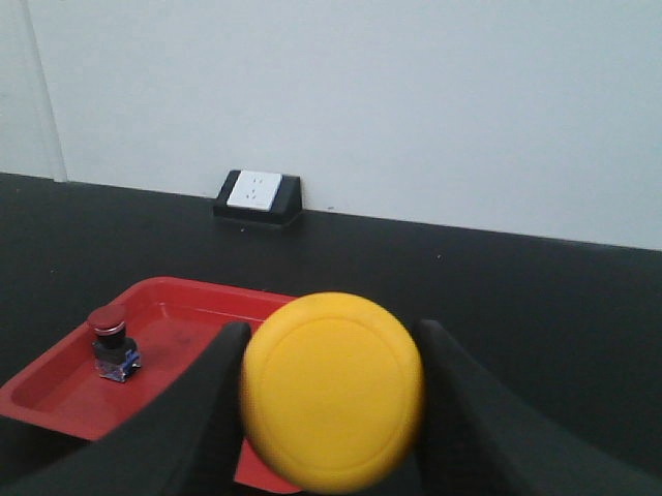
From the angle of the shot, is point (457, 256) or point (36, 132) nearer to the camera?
point (457, 256)

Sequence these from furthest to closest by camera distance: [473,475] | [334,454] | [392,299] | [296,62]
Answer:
[296,62]
[392,299]
[334,454]
[473,475]

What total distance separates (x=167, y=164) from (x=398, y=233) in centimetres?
51.4

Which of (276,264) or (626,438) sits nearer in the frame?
(626,438)

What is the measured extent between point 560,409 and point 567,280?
0.921 feet

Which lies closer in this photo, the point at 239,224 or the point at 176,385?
the point at 176,385

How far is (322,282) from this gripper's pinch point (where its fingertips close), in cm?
63.0

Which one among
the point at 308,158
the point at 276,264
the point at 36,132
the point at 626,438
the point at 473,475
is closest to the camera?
the point at 473,475

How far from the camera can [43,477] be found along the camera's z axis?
63mm

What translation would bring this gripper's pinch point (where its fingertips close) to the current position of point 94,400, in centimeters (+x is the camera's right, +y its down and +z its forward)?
(-24.1, 14.4, 41.1)

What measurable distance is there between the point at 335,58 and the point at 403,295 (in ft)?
1.395

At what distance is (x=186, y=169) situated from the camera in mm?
1067

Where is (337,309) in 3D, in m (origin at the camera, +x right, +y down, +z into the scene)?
(0.002, 0.017, 0.112)

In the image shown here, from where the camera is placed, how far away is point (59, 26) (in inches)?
40.08

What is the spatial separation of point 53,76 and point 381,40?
698mm

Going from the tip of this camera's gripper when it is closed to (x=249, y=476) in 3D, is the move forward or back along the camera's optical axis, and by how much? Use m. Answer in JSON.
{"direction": "forward", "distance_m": 0.294}

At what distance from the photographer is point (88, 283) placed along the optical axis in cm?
75.2

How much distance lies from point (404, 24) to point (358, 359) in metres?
0.801

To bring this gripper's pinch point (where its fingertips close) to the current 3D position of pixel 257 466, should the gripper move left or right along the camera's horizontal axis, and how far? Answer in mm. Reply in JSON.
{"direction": "left", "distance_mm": 59}

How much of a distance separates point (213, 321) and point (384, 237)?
1.161 feet

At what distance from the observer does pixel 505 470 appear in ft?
0.209

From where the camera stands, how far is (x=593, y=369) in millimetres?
576

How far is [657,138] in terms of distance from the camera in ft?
2.549

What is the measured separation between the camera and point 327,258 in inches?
32.14

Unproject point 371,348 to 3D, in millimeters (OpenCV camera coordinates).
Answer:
(9, 25, 109)

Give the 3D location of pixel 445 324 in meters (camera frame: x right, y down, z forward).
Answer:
(0.147, 0.119, 0.652)

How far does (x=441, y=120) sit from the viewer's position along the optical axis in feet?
2.826
